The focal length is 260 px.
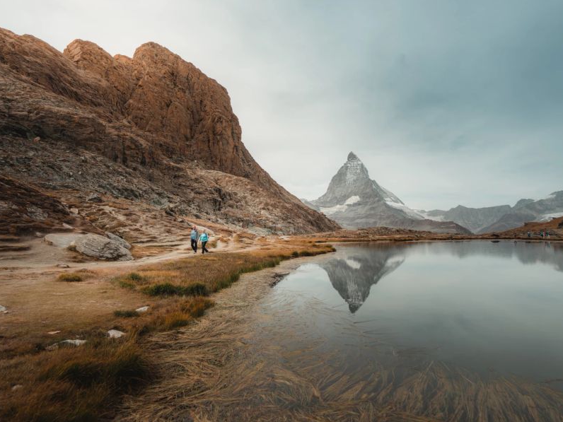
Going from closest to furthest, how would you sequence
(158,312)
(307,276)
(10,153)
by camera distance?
(158,312), (307,276), (10,153)

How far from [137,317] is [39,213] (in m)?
23.1

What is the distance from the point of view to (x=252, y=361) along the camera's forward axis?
654 cm

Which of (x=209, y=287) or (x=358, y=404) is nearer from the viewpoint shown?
(x=358, y=404)

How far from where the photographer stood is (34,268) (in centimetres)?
1558

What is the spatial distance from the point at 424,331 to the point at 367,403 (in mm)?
4916

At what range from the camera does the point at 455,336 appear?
324 inches

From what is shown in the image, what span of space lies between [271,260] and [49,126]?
224ft

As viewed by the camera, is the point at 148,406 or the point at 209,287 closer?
the point at 148,406

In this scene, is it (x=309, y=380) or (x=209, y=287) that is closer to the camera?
(x=309, y=380)

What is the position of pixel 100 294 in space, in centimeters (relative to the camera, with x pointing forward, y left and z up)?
(1091, 723, -336)

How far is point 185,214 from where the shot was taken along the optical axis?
69.7m

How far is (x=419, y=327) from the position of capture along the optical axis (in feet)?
29.5

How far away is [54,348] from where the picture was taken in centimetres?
593

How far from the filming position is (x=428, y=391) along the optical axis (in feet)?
17.5

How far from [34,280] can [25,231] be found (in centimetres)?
1171

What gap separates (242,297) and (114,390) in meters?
8.26

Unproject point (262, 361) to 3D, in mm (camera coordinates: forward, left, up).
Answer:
(6537, 447, -3717)

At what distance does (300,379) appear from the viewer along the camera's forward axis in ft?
18.8

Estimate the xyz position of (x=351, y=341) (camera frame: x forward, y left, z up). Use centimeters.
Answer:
(787, -211, -392)

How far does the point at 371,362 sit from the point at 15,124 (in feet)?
259

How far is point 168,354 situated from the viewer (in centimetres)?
672

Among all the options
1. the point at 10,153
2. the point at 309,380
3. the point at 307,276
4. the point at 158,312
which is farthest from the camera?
the point at 10,153
